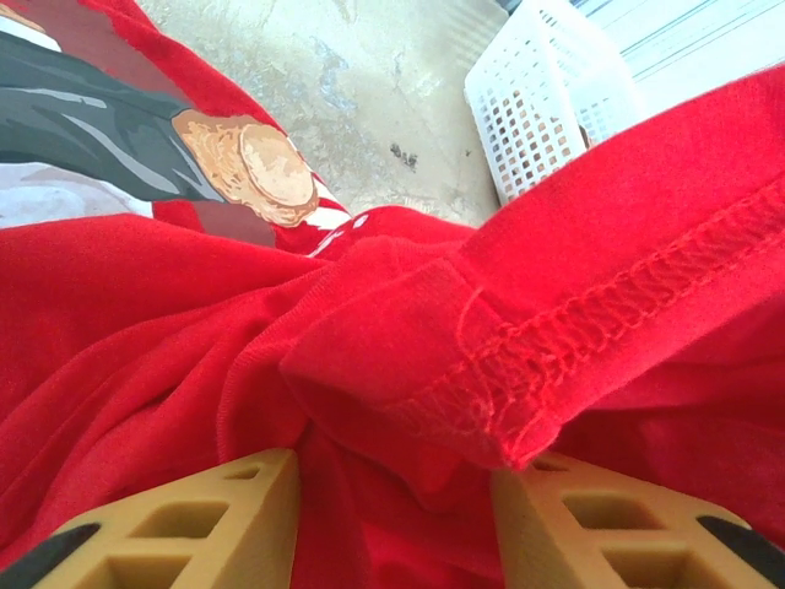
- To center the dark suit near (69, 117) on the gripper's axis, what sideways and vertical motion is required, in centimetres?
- 11.9 cm left, 5.3 cm up
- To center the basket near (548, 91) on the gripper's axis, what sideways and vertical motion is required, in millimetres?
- 131 mm right, 48 mm up
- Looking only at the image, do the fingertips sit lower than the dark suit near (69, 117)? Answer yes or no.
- yes
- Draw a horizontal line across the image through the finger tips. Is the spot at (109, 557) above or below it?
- below
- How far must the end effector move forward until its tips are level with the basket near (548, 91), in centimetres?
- 36.1 cm
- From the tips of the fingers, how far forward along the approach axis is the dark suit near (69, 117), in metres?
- 0.114 m
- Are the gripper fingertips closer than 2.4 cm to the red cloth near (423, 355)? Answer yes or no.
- no
